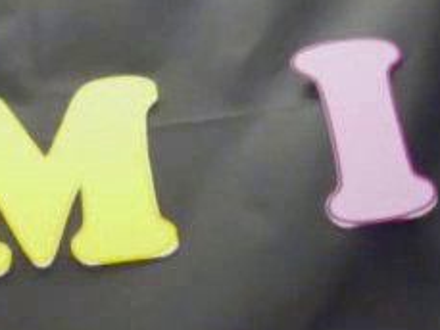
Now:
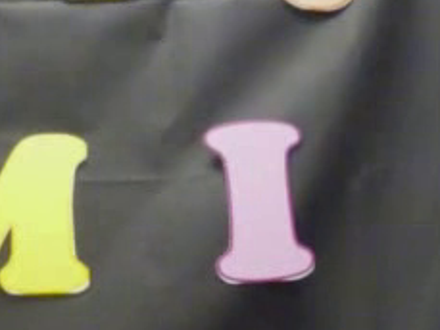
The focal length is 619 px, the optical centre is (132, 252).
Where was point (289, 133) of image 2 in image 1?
[387, 50]
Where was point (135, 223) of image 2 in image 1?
[224, 168]
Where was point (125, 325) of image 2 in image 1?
[226, 288]
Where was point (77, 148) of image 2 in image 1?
[146, 90]
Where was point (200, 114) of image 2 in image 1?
[281, 39]
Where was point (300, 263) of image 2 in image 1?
[421, 196]
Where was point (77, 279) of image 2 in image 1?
[164, 239]
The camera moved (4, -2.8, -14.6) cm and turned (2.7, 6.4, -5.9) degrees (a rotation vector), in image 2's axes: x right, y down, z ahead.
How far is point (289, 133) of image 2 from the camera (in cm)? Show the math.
Match in image 1: (387, 50)
Lens distortion: too large to triangulate
Estimated depth ~ 103.8 cm
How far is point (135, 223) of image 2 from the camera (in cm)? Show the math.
Match in image 1: (224, 168)
Lens distortion: too large to triangulate
Estimated depth ~ 103.1 cm
